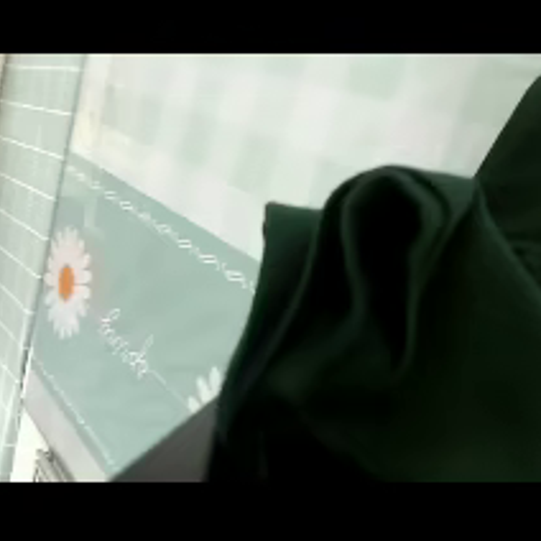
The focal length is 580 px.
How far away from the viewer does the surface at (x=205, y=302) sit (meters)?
0.454 meters

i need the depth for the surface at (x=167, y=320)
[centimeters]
49.6 centimeters

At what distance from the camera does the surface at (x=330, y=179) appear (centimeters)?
36.0 centimeters

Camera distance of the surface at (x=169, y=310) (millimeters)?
492 millimeters

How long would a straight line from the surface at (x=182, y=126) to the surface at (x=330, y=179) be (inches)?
7.0 inches

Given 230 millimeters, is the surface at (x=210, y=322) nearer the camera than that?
Nope

